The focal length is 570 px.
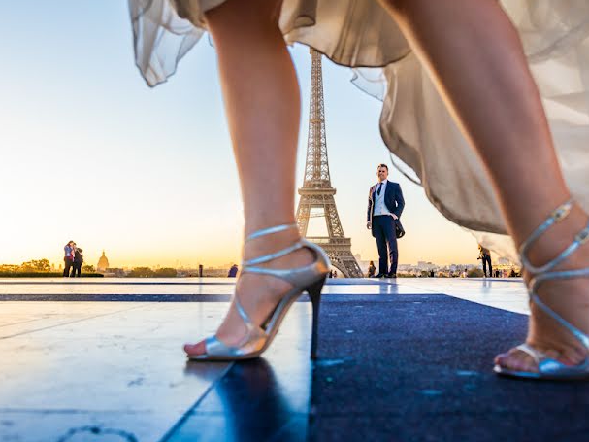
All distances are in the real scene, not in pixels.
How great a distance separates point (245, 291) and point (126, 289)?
11.1 ft

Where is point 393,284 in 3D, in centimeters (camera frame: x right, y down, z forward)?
(85, 54, 483)

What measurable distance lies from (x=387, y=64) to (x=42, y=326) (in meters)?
1.04

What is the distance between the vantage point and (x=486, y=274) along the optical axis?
35.6 ft

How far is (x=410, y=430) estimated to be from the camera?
0.48 m

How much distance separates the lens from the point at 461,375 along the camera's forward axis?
2.37ft

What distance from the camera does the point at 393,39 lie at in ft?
4.31

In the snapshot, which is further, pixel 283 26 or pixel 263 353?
pixel 283 26

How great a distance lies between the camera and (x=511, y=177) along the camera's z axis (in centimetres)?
76

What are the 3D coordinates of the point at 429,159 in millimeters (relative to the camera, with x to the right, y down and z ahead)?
(337, -152, 1403)

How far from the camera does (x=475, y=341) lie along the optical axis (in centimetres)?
104

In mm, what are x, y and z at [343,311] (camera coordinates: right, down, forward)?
(155, 285, 1791)

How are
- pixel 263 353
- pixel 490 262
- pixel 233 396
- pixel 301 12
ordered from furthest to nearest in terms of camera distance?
1. pixel 490 262
2. pixel 301 12
3. pixel 263 353
4. pixel 233 396

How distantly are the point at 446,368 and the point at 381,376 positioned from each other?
107mm

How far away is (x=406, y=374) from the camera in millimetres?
725

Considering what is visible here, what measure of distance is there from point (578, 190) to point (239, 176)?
79 centimetres

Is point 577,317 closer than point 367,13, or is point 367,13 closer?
point 577,317

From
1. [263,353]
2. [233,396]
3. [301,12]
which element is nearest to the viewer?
[233,396]

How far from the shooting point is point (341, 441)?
45 centimetres

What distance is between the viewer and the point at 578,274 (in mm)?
763

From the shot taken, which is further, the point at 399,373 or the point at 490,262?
the point at 490,262

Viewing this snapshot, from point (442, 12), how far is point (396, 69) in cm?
63

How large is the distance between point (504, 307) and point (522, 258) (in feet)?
4.03
